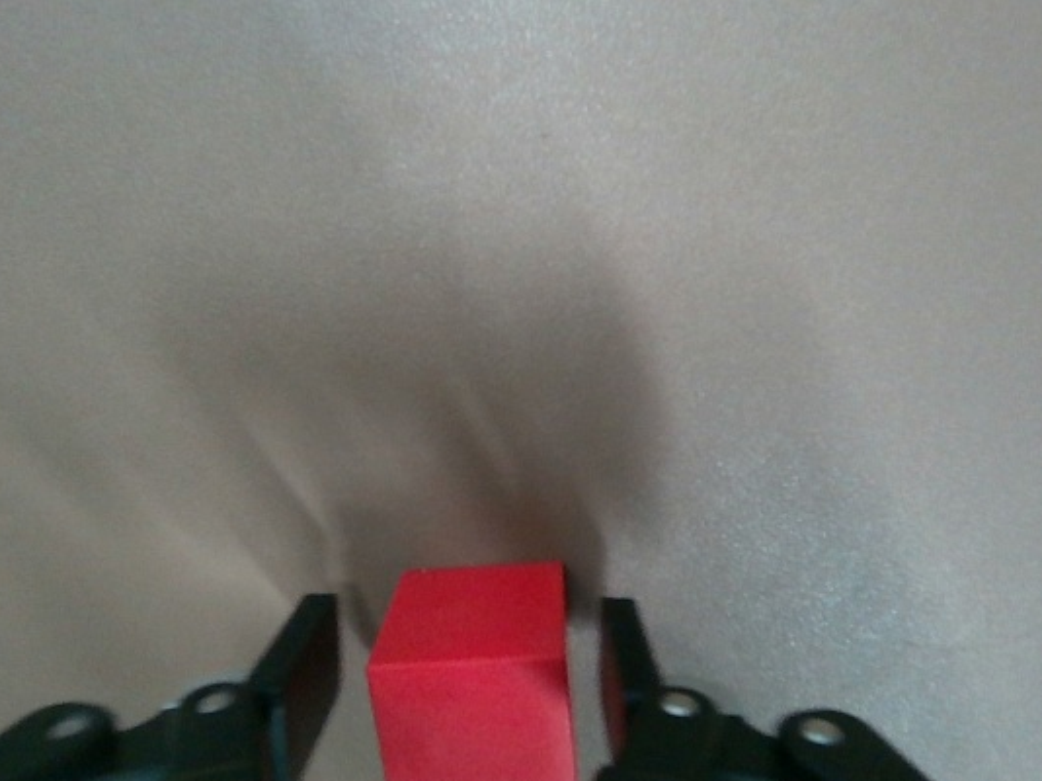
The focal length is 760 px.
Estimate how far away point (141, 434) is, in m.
0.16
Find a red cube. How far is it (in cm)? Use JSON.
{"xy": [467, 680], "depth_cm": 12.4}
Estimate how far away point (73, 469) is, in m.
0.16
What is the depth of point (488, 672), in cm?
12.4
